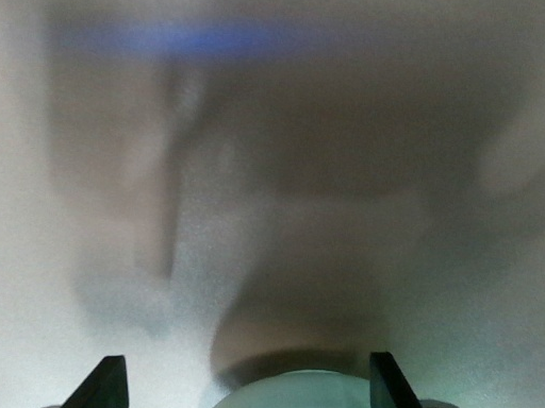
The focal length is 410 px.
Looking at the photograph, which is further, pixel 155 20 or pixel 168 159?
pixel 168 159

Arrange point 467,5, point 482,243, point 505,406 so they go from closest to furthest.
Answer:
point 467,5 < point 482,243 < point 505,406

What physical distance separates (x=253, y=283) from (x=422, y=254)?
6.1cm

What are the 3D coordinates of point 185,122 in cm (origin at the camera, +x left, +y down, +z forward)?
(2.3, -2.2, 11.0)

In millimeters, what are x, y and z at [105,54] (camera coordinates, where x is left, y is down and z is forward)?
(40, -36, 98)

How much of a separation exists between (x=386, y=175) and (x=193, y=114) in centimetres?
5.7

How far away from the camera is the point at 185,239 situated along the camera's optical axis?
13.9cm

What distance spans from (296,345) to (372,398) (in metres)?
0.047

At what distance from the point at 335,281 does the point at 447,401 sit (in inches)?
4.82

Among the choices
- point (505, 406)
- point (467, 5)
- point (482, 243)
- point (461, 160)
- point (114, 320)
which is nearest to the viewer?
point (467, 5)

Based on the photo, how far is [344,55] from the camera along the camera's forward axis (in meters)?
0.097

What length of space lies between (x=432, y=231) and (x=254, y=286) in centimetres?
6.6

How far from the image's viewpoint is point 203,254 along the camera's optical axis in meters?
0.144

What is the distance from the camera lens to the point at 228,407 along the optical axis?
0.171 metres

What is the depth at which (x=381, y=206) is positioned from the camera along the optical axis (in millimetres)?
127

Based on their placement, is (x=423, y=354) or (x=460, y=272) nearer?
(x=460, y=272)

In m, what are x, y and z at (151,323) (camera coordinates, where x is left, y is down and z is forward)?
(0.051, 0.050, 0.173)

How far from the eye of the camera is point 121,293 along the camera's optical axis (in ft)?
0.525

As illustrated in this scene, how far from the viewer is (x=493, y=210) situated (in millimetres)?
128

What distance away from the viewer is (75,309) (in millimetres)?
168

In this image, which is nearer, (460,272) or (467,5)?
(467,5)

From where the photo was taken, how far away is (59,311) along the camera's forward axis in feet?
0.555
